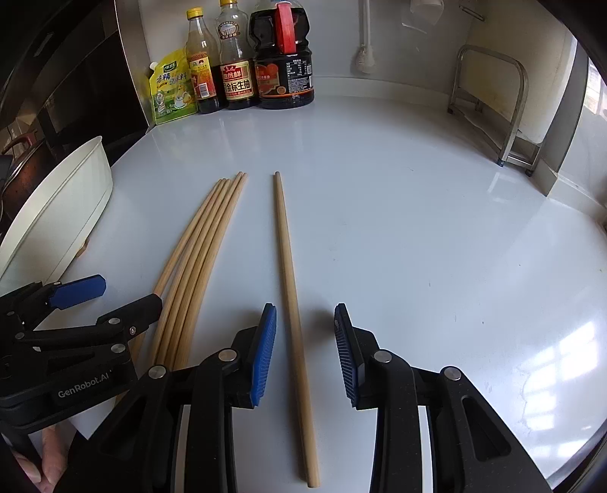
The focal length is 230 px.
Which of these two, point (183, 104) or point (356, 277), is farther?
point (183, 104)

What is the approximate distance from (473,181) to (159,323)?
0.321 metres

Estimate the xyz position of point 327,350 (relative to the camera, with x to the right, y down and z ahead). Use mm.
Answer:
(13, 49, 120)

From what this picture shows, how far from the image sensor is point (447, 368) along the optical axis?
66 mm

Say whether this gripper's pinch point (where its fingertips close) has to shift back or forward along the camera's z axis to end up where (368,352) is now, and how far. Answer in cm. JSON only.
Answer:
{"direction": "back", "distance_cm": 4.5}

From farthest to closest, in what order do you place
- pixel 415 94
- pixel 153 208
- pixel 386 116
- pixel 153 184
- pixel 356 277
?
pixel 415 94 → pixel 386 116 → pixel 153 184 → pixel 153 208 → pixel 356 277

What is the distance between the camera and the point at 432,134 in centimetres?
26.9

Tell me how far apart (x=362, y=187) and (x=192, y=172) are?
0.623 feet

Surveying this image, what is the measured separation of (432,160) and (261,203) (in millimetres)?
200

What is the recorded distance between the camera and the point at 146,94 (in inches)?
13.52

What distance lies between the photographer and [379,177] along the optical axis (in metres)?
0.205

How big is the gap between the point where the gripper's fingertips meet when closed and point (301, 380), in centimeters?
3.3

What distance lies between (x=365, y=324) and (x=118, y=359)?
0.126 metres

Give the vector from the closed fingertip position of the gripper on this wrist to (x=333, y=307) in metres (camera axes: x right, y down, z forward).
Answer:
(0.016, -0.008, 0.005)

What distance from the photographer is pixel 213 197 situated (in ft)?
0.639

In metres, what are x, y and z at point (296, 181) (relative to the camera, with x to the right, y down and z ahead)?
(-0.008, -0.071, 0.206)

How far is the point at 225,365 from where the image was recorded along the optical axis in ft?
0.237

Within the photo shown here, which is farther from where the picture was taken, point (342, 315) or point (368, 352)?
point (342, 315)

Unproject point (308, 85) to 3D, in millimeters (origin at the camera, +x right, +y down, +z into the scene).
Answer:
(6, -296, 318)

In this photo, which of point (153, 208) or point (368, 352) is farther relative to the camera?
point (153, 208)

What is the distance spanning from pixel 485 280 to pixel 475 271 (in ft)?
0.036

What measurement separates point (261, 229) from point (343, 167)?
10.8cm

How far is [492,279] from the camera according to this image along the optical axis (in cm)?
13.4

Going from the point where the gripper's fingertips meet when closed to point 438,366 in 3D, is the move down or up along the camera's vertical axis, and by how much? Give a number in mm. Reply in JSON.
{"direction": "down", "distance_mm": 25}

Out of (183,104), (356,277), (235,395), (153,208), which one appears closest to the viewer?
(235,395)

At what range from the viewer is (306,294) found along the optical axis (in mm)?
141

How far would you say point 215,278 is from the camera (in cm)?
15.1
